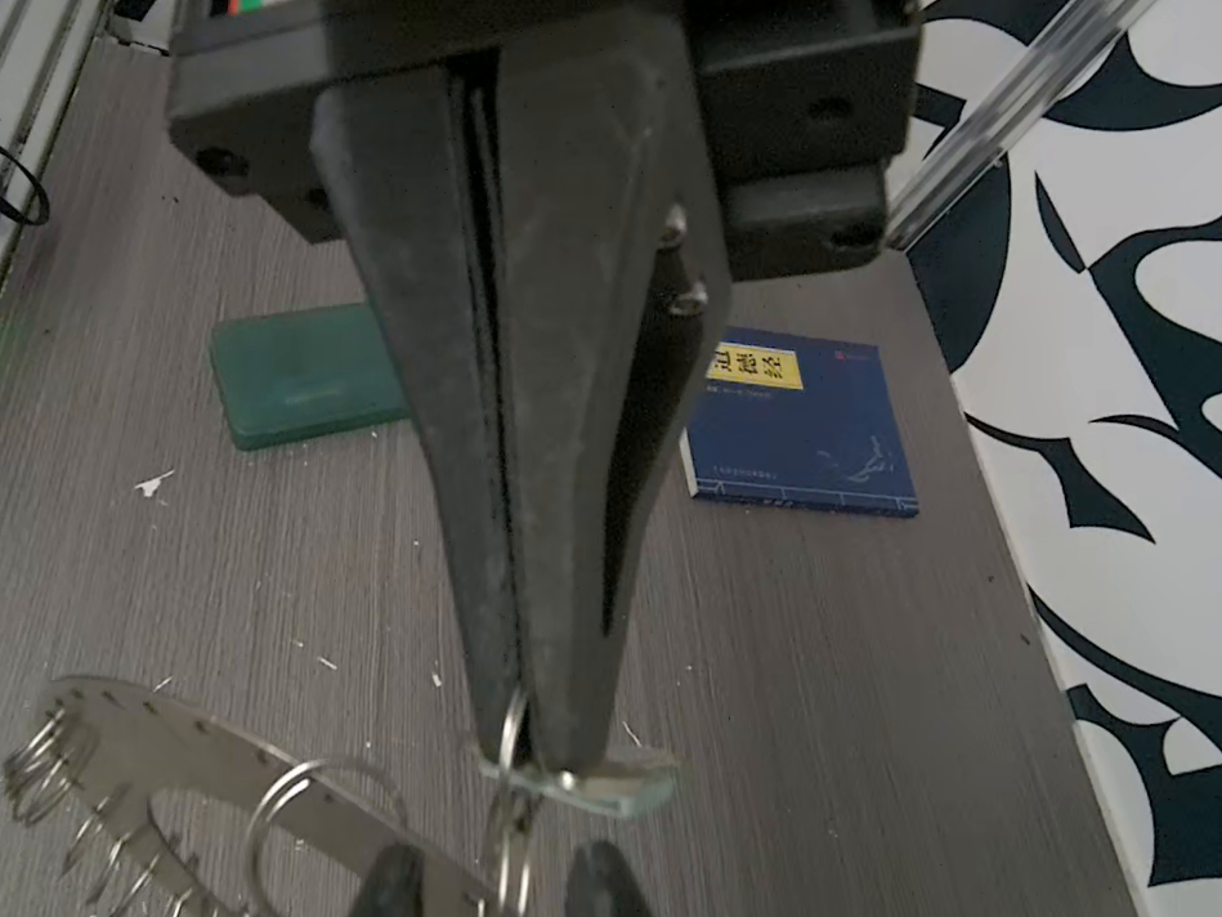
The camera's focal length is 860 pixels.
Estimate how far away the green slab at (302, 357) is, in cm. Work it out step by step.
Physical size ~ 7.4 cm
Edges: (293, 311), (319, 435)
Size in the image = sqrt((319 - 293)**2 + (435 - 311)**2) = 127 px
Distance from the camera = focal length * physical size / size in the image = 860 * 7.4 / 127 = 50.1 cm
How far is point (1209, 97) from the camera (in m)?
0.601
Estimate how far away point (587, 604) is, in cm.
10.3
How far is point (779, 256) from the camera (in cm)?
14.3
